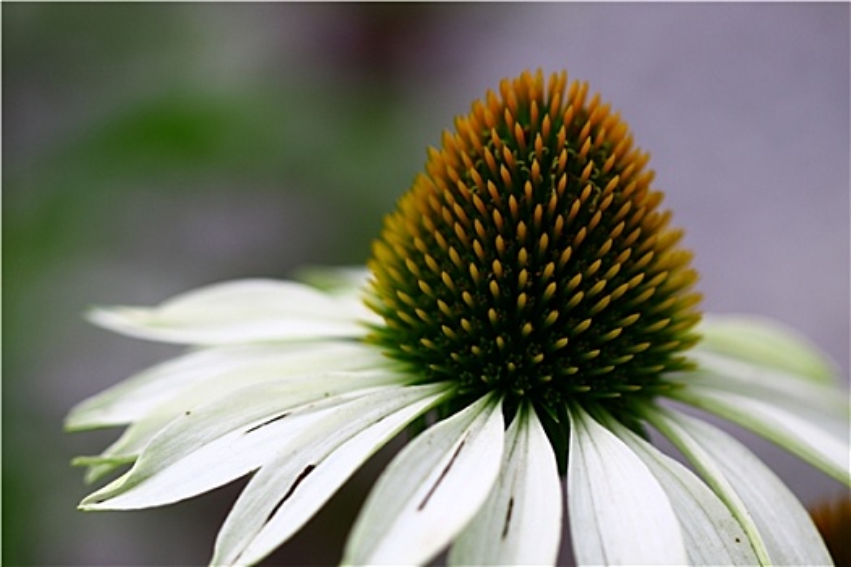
How much distance separates the camera from the white petal seen at (229, 404)? Reply in plain English. The camera sees the white petal seen at (229, 404) at a depth of 0.148 metres.
depth from camera for point (581, 271)
Reply in plain English. The camera depth at point (581, 271) is 0.162 metres.
Tell which is farther away: the drooping petal seen at (218, 376) or point (407, 475). Reply in plain English. Comparing point (407, 475) and the drooping petal seen at (218, 376), the more distant object is the drooping petal seen at (218, 376).
What distance separates the drooping petal seen at (218, 376) from point (407, 475)? Reply in plain English. The estimated distance from point (407, 475) to the drooping petal seen at (218, 376) is 0.032 metres.
What's the camera depth reading for the spiky cone seen at (537, 256)? Reply in plain English. The spiky cone seen at (537, 256) is at a depth of 0.162 metres.
Based on this photo, what's the distance between the white petal seen at (229, 404) and the spiky cone seen at (537, 256)? Reply in plain English. Measured point to point, the white petal seen at (229, 404) and the spiky cone seen at (537, 256) are 0.034 metres apart.
